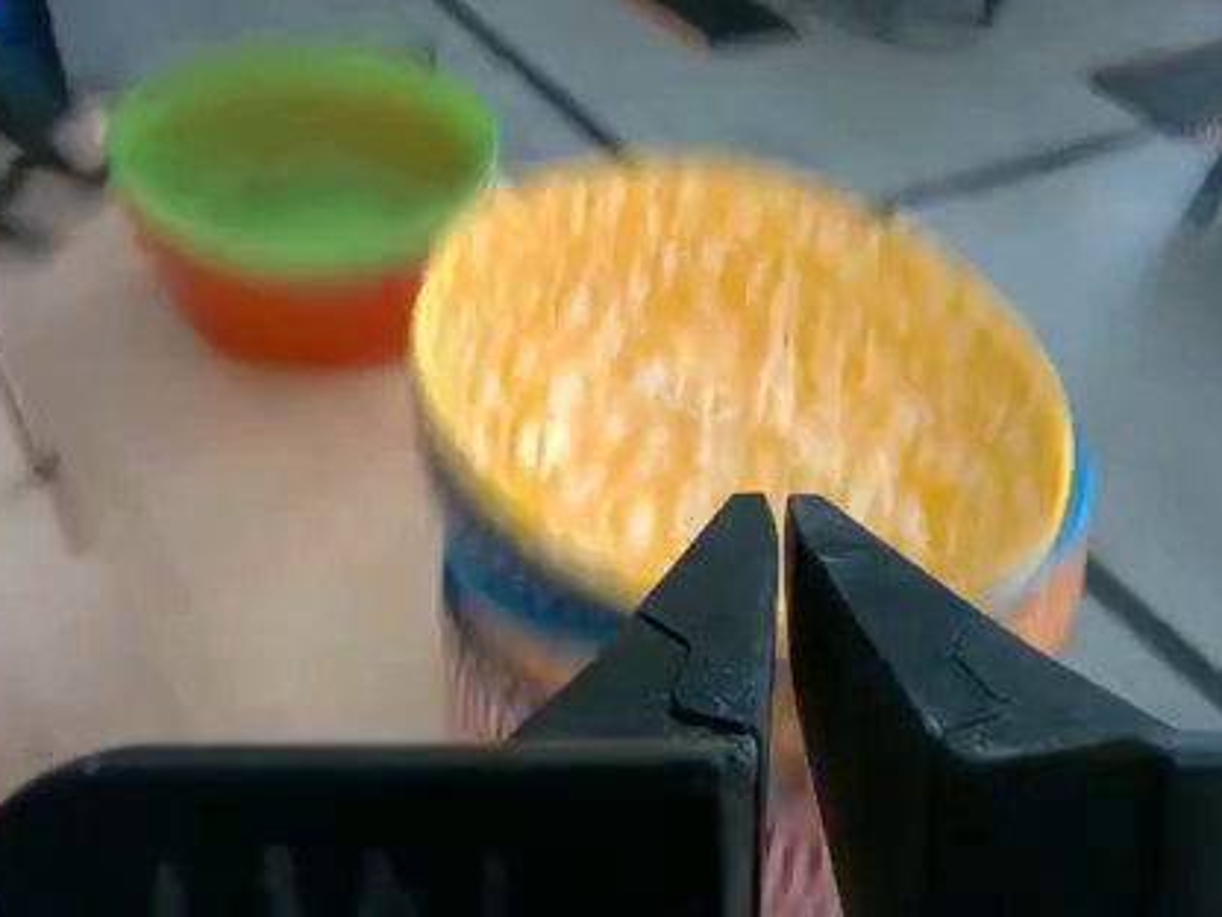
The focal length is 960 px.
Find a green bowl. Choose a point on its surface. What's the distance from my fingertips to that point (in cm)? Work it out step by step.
Where the fingertips would meet: pixel (796, 551), depth: about 10.9 cm
Green bowl: pixel (304, 154), depth: about 33.7 cm
Forward = object depth - fingertip depth = 33.7 - 10.9 = 22.8 cm
Right of the fingertips: about -15.2 cm
Down from the fingertips: about -10.1 cm
Total distance = sqrt(forward^2 + right^2 + down^2) = sqrt(22.8^2 + (-15.2)^2 + (-10.1)^2) = 29.2 cm
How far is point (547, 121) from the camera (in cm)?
242.8
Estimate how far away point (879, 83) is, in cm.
291.0
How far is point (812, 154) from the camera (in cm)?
252.6
